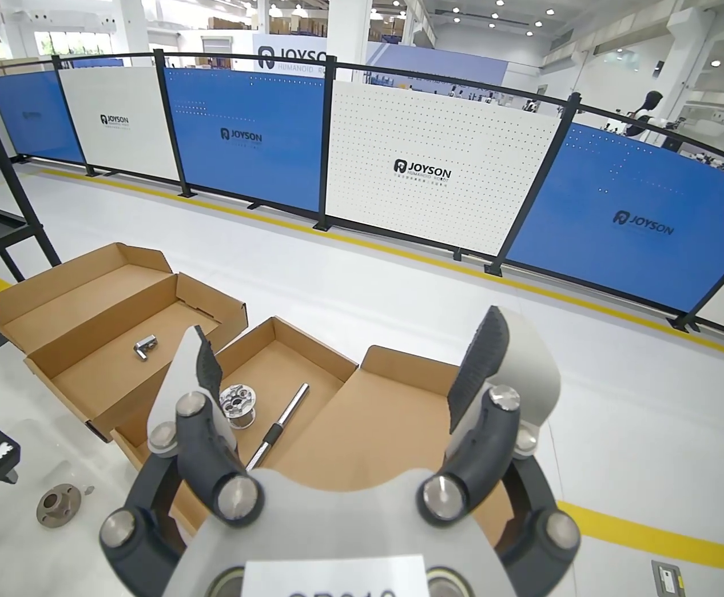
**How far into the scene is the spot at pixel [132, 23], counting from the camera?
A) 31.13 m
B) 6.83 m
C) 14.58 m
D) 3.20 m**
D)

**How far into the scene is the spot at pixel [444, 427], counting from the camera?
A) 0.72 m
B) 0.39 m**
B)

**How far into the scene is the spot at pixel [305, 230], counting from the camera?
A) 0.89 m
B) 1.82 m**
B)

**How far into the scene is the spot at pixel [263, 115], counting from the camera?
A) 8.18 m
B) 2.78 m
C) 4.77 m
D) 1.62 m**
D)

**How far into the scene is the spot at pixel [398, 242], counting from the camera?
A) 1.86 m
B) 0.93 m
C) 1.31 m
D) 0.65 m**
A)

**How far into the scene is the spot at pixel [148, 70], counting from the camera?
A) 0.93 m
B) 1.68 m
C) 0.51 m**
B)

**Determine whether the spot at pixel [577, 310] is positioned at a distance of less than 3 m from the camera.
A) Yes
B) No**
A)

